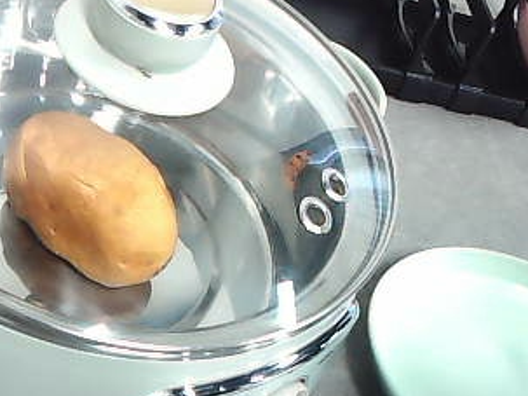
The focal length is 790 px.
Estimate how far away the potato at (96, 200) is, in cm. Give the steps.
True size: about 8.9 cm
Edges: (13, 140), (171, 255)
Size in the image = sqrt((171 - 13)^2 + (255 - 140)^2) = 195 px
Depth = focal length * true size / size in the image = 790 * 8.9 / 195 = 36.1 cm
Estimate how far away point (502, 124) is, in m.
0.687
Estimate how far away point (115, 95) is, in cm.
29.0
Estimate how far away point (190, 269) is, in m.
0.445
